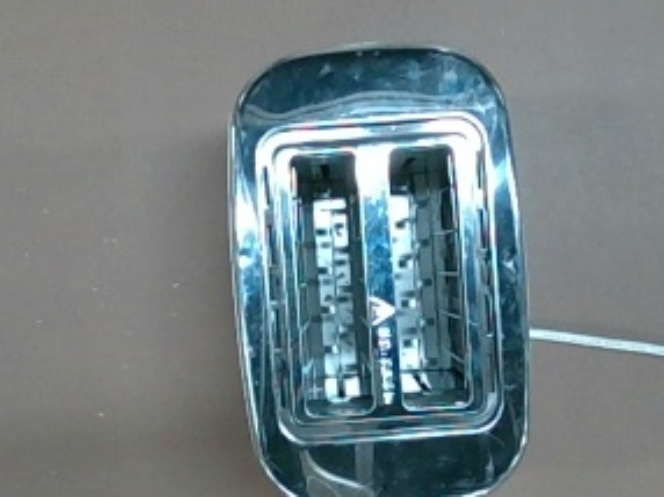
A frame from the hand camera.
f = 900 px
how far away is the spot at (19, 138) from the camera in this shot
Give it in inches. The depth of the spot at (19, 138) is 26.1 in.
Need depth of the toaster at (379, 307) from the camera. Give it in inches. From the lens, the toaster at (379, 307) is about 18.9 in away.
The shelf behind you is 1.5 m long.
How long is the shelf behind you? 1.5 m
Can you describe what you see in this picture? A shiny silver two-slot toaster is seen from above on a plain brownish surface, with its slots empty and a light-coloured cord running off to the right.
From where the camera stands, is the spot at (214, 442) or the spot at (460, 75) closer? Comparing the spot at (214, 442) with the spot at (460, 75), the nearer to the camera is the spot at (460, 75).
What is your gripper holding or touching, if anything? Nothing that can be seen.
